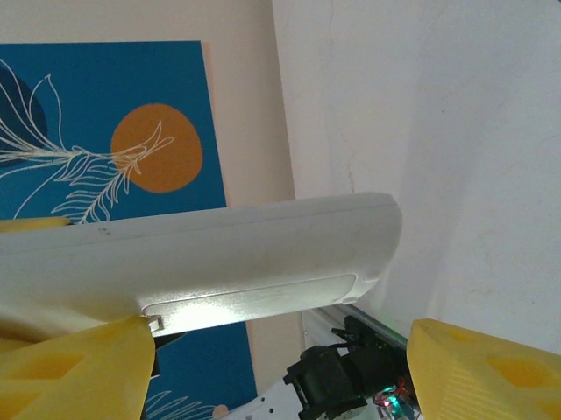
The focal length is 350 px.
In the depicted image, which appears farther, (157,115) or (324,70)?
(157,115)

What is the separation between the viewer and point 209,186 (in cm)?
67.3

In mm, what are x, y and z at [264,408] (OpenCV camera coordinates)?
(-18, 245, 423)

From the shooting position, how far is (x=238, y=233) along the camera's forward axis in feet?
0.27

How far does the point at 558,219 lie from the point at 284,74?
0.50 meters

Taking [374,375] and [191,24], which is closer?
[374,375]

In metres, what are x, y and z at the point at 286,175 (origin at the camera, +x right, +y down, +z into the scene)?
(0.016, -0.074, 0.736)

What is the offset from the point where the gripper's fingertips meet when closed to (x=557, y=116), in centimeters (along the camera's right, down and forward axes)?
(20.0, -10.1, 15.3)

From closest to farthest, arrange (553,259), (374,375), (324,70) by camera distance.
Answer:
(553,259) → (374,375) → (324,70)

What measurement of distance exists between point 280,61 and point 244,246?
2.035 ft

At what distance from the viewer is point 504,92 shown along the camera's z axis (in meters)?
0.28

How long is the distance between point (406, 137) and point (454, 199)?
9.0cm

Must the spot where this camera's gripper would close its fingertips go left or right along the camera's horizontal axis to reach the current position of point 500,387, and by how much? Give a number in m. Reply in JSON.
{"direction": "right", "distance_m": 0.037}

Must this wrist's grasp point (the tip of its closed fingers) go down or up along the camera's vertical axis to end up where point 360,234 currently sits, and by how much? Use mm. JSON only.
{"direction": "up", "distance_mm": 27}

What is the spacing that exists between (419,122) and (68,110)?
542 millimetres

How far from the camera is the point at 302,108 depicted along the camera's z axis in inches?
23.41

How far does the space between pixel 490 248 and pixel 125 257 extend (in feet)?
1.09

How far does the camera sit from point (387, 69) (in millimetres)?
394

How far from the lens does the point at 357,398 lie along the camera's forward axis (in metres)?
0.42

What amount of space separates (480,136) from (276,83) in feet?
1.58

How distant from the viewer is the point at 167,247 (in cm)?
7.9

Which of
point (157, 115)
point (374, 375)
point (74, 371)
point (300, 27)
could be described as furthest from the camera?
point (157, 115)

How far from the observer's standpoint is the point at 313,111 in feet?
1.85

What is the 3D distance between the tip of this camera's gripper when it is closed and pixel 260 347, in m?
0.72

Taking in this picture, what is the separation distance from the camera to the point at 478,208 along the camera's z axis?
319mm

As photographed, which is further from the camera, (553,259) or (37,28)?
(37,28)

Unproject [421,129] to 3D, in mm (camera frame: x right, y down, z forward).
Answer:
(151, -85, 365)
